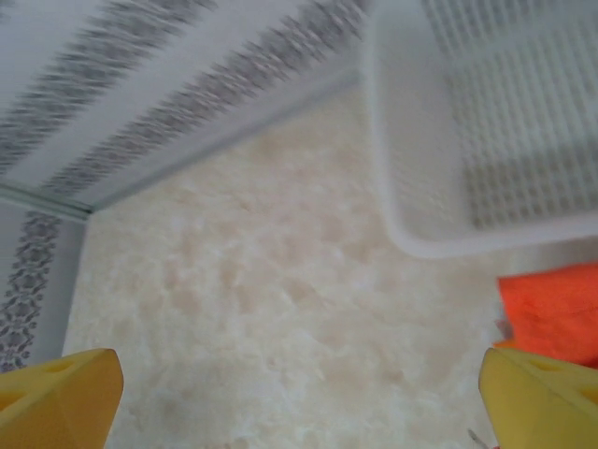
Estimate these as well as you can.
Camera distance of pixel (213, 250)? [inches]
approximately 21.6 inches
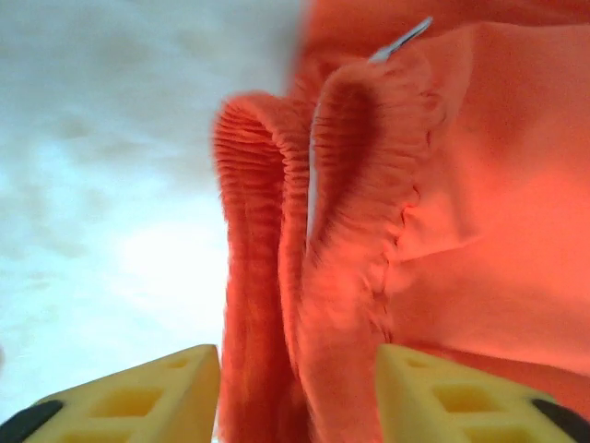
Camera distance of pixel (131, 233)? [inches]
approximately 9.1 inches
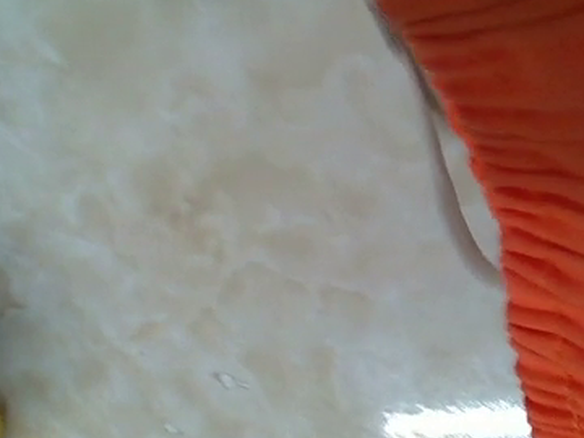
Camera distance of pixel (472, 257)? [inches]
approximately 6.9 inches
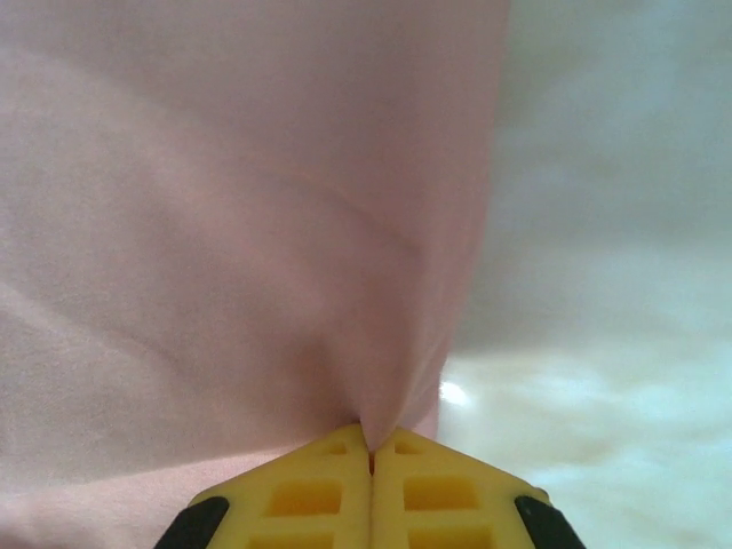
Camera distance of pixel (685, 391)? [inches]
approximately 4.6 inches
